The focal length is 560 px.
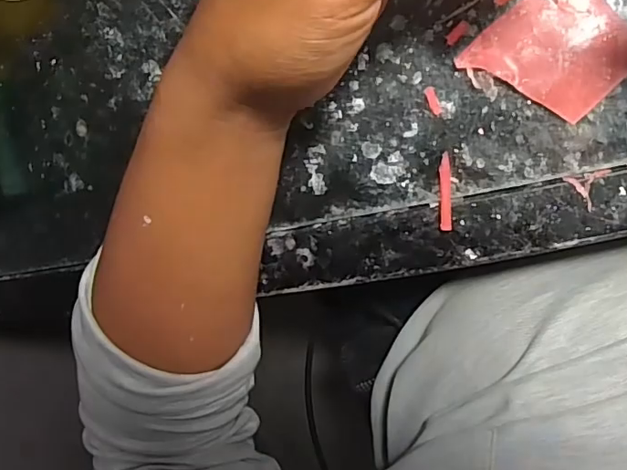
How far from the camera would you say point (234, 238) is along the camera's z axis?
0.821 ft

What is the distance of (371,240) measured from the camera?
28.7 centimetres

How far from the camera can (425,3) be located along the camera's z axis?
0.791 feet

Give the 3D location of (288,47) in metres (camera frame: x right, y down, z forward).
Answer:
(-0.009, -0.054, 0.161)

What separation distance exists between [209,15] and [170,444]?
23.1 centimetres

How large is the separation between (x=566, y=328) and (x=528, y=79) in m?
0.145

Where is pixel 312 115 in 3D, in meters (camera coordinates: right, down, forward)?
(-0.002, -0.059, 0.277)

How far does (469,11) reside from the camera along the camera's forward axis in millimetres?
234

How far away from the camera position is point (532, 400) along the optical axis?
0.940ft

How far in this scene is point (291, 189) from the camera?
29.1cm

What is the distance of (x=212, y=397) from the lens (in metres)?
0.286

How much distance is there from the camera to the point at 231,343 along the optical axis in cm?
28.7

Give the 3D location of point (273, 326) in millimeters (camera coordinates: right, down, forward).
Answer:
(-89, 192, 1184)

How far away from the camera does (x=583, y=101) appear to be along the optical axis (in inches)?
8.89
